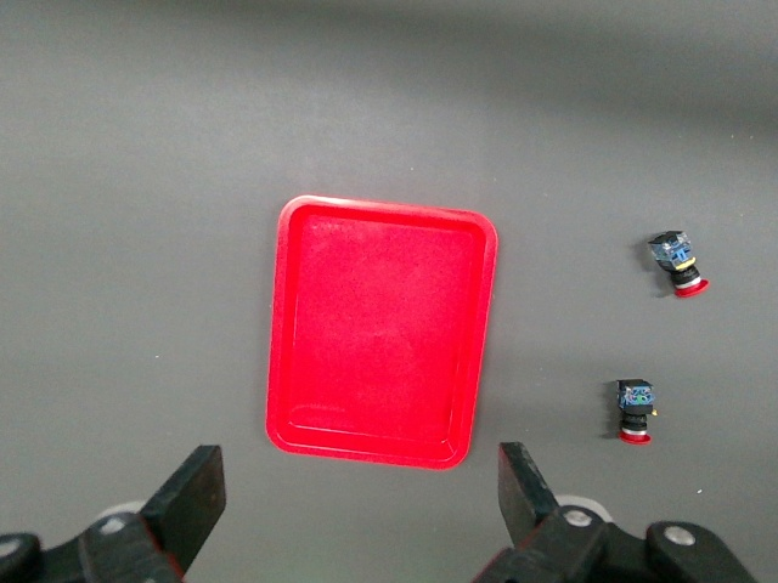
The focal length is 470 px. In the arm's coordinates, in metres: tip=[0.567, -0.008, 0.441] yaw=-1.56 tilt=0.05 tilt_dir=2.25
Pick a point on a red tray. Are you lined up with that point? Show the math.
Red tray: pixel (382, 296)
Going straight down, the gripper lands at: (399, 303)
Gap right in the picture ≈ -0.021 m
Gap up in the picture ≈ 0.008 m
Picture right, in the arm's axes = (cos(yaw), sin(yaw)) = (cos(-1.56), sin(-1.56)) = (0.011, -1.000)
Picture up, in the arm's axes = (-sin(yaw), cos(yaw)) = (1.000, 0.011)
Move = gap right × picture right + gap up × picture up = -0.021 × (0.011, -1.000) + 0.008 × (1.000, 0.011) = (0.008, 0.021) m
Goal = tip + move = (0.567, -0.008) + (0.008, 0.021) = (0.575, 0.013) m
Length of the move = √(0.008² + 0.021²) = 0.022 m
Lined up (within 0.02 m)? 0.022 ≥ 0.02, so no
